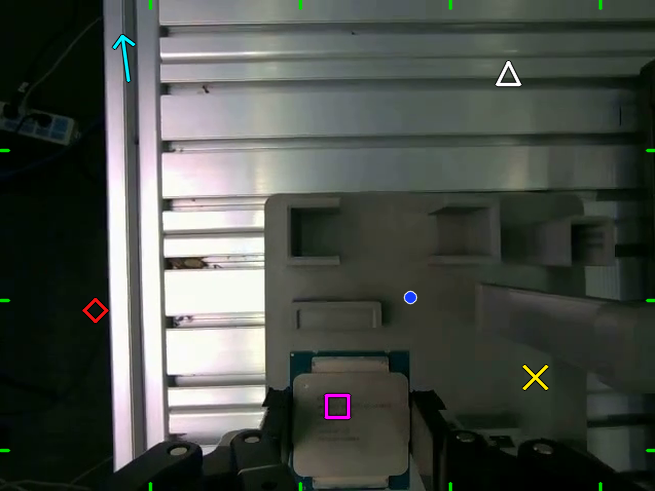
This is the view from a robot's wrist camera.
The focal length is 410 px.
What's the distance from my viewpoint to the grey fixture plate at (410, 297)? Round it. That's 27 centimetres.
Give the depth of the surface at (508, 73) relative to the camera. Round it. 28 centimetres from the camera.
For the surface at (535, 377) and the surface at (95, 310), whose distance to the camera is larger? The surface at (95, 310), it's more distant.
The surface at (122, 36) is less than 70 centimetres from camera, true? Yes.
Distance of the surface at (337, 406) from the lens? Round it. Estimated at 14 centimetres.
